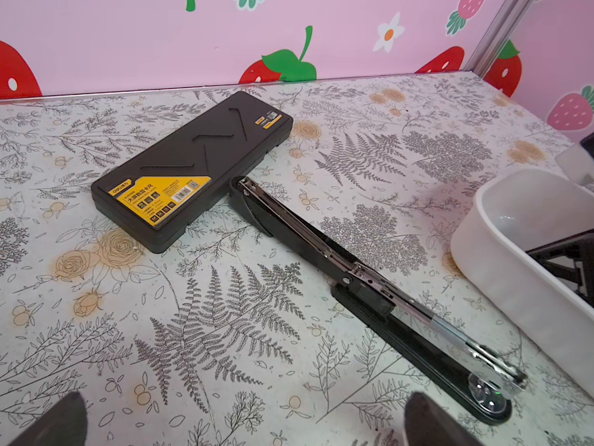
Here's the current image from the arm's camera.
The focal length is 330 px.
Would shifting the gripper slightly leftward, as seen by the camera, bring it nearer to the black stapler near 375,285?
Answer: No
Which image half, right or left, should the arm drop a lid in so it shares a side with the black case near 194,170?
Answer: Left
